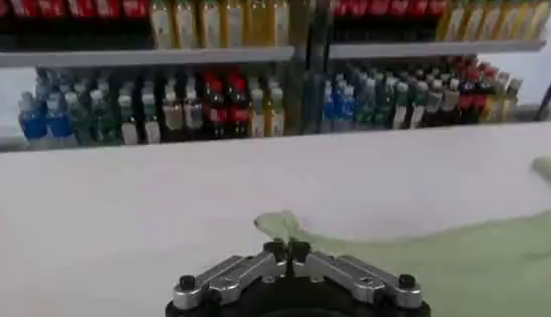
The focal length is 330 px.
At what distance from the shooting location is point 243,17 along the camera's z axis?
1026 millimetres

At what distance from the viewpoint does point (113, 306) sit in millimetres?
218

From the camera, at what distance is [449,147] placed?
0.427 metres

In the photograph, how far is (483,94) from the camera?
52.20 inches

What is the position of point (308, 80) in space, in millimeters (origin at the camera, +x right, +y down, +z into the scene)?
(102, -247, 1057)

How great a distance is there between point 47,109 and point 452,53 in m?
1.382

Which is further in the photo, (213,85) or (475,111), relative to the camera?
(475,111)

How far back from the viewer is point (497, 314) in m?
0.230

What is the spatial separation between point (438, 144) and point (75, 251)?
41.9 centimetres

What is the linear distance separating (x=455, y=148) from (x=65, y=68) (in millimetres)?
1276

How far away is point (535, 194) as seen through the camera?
0.352 metres

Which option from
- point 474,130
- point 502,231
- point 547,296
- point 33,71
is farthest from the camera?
point 33,71

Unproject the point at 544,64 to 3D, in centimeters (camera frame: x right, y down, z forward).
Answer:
(165.9, -57.6, 209.6)

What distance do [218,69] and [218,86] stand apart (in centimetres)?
11.2

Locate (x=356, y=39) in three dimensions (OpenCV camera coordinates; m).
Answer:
(0.272, -0.400, 1.136)

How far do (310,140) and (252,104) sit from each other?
75.4 centimetres

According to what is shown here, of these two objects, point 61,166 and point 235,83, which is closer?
point 61,166

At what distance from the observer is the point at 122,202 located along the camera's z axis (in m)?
0.306

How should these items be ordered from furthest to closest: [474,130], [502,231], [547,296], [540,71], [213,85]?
[540,71]
[213,85]
[474,130]
[502,231]
[547,296]

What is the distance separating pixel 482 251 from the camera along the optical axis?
0.915ft

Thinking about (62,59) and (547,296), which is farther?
(62,59)

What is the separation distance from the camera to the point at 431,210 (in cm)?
32.1

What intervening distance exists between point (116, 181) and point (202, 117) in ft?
2.705
